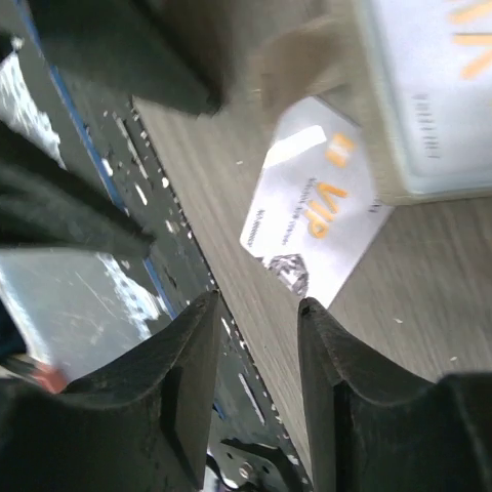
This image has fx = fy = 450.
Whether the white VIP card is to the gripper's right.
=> yes
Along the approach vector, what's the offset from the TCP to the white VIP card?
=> About 4.2 cm, forward only.
